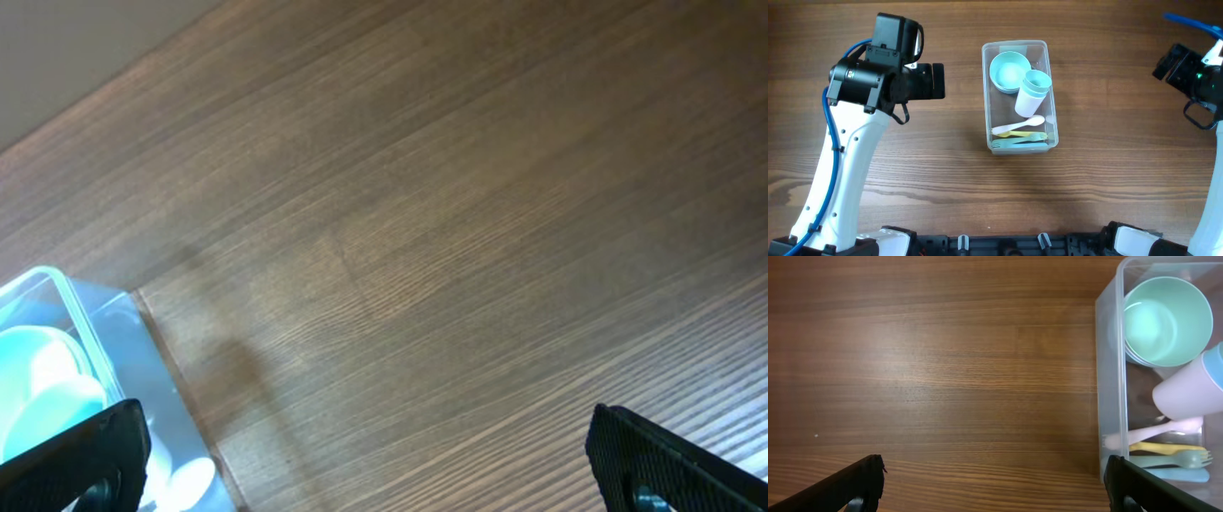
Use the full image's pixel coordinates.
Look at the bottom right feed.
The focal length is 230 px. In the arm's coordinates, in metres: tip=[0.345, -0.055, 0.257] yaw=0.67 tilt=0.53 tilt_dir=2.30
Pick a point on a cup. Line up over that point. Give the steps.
Cup: pixel (1194, 392)
Going straight down, the gripper lands at: (1001, 417)
Gap right in the picture ≈ 0.230 m
Gap up in the picture ≈ 0.039 m
Picture right, in the arm's axes = (cos(yaw), sin(yaw)) = (cos(0.67), sin(0.67)) = (0.784, 0.621)
Picture up, in the arm's axes = (-sin(yaw), cos(yaw)) = (-0.621, 0.784)
Move = gap right × picture right + gap up × picture up = 0.230 × (0.784, 0.621) + 0.039 × (-0.621, 0.784) = (0.156, 0.173) m
Goal = tip + move = (0.345, -0.055) + (0.156, 0.173) = (0.501, 0.118) m
Distance to move = √(0.156² + 0.173²) = 0.233 m
Lined up to begin with (within 0.02 m)? 0.233 ≥ 0.02, so no
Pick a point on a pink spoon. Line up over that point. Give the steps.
Pink spoon: pixel (1156, 432)
Going straight down, the gripper lands at: (1001, 417)
Gap right in the picture ≈ 0.234 m
Gap up in the picture ≈ -0.018 m
Picture right, in the arm's axes = (cos(yaw), sin(yaw)) = (cos(0.67), sin(0.67)) = (0.784, 0.621)
Picture up, in the arm's axes = (-sin(yaw), cos(yaw)) = (-0.621, 0.784)
Move = gap right × picture right + gap up × picture up = 0.234 × (0.784, 0.621) + (-0.018) × (-0.621, 0.784) = (0.195, 0.131) m
Goal = tip + move = (0.345, -0.055) + (0.195, 0.131) = (0.540, 0.076) m
Distance to move = √(0.195² + 0.131²) = 0.235 m
Lined up to begin with (within 0.02 m)? 0.235 ≥ 0.02, so no
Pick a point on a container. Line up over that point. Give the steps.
Container: pixel (1108, 398)
Going straight down, the gripper lands at: (1001, 417)
Gap right in the picture ≈ 0.145 m
Gap up in the picture ≈ 0.032 m
Picture right, in the arm's axes = (cos(yaw), sin(yaw)) = (cos(0.67), sin(0.67)) = (0.784, 0.621)
Picture up, in the arm's axes = (-sin(yaw), cos(yaw)) = (-0.621, 0.784)
Move = gap right × picture right + gap up × picture up = 0.145 × (0.784, 0.621) + 0.032 × (-0.621, 0.784) = (0.094, 0.115) m
Goal = tip + move = (0.345, -0.055) + (0.094, 0.115) = (0.439, 0.060) m
Distance to move = √(0.094² + 0.115²) = 0.149 m
Lined up to begin with (within 0.02 m)? 0.149 ≥ 0.02, so no
